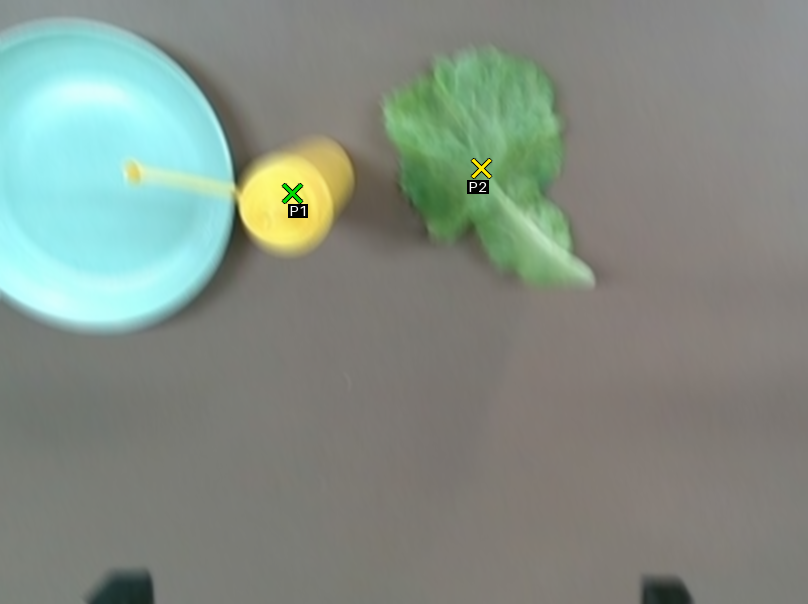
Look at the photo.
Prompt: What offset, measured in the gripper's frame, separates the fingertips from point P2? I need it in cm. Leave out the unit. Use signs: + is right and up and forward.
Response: [2.8, 9.9, 38.8]

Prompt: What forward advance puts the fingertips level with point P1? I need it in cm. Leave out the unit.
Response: 26.2

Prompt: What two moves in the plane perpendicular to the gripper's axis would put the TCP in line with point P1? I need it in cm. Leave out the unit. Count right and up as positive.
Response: [-7.0, 8.2]

